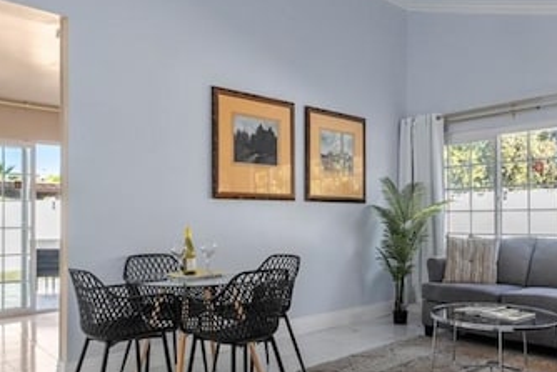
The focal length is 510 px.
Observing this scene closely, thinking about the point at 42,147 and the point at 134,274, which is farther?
the point at 42,147

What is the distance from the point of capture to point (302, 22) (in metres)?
4.99

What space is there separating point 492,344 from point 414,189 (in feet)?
6.14

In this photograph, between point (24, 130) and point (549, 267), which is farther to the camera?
point (24, 130)

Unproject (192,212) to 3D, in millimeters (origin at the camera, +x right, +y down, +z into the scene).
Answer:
(-672, 223, 4056)

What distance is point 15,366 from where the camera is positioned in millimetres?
3902

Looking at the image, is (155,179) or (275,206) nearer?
(155,179)

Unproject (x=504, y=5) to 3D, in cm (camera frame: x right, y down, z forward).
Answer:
(231, -182, 520)

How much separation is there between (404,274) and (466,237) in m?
0.74

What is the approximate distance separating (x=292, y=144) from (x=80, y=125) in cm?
194

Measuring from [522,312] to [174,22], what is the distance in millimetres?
3299

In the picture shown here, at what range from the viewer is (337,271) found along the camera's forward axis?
5102 mm

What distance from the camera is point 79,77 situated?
139 inches

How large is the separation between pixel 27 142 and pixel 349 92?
4.04 m

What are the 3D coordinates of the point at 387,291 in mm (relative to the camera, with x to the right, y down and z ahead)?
(1248, 1201, 5600)

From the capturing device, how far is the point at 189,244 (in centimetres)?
326

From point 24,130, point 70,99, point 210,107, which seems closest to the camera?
point 70,99

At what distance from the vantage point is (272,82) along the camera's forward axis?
4.70 m

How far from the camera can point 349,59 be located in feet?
17.7

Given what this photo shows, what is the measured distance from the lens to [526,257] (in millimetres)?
4665

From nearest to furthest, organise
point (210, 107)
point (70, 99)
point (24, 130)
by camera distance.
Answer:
1. point (70, 99)
2. point (210, 107)
3. point (24, 130)

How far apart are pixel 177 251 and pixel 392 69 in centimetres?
352

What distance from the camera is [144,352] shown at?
3.37m
